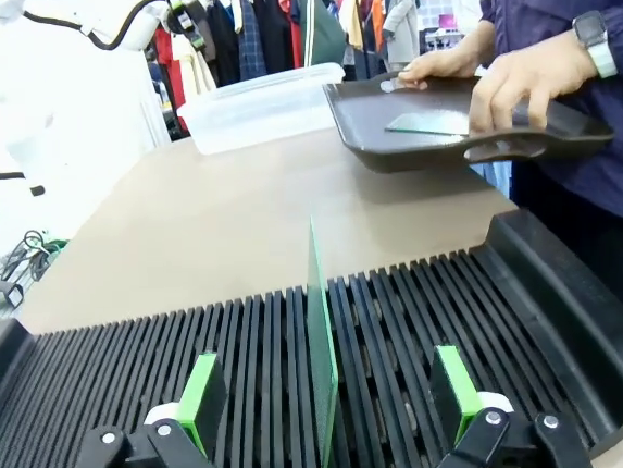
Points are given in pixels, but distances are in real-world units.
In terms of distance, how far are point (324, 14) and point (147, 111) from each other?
3.484 ft

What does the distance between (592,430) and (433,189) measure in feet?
1.040

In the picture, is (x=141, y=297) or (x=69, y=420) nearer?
(x=69, y=420)

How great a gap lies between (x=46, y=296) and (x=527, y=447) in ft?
1.612

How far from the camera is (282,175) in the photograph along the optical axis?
0.560m

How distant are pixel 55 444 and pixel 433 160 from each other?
38.2 cm

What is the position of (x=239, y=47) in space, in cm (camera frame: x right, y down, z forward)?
(-35.0, -90.3, 173.3)

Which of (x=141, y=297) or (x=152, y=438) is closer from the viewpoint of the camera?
(x=152, y=438)

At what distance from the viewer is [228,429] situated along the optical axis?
0.198 metres

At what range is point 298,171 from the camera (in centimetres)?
56.4

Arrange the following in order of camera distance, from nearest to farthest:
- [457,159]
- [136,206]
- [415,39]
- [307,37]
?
[457,159] < [136,206] < [307,37] < [415,39]

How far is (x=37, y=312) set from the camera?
36.3 cm

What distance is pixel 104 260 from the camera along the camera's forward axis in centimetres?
44.3

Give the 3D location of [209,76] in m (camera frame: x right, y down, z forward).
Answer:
(-0.521, -0.799, 1.841)

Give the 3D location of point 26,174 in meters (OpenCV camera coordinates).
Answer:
(-0.689, -0.149, 0.765)

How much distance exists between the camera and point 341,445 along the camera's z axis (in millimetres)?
180

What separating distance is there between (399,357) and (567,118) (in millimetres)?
362

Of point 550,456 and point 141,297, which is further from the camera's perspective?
point 141,297

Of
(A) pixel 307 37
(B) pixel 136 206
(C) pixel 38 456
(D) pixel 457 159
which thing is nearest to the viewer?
(C) pixel 38 456

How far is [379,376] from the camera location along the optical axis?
21.3 cm

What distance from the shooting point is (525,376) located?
18.8cm

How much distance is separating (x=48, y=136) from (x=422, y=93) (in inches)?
32.86

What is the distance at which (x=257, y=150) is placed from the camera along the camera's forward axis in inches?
27.75
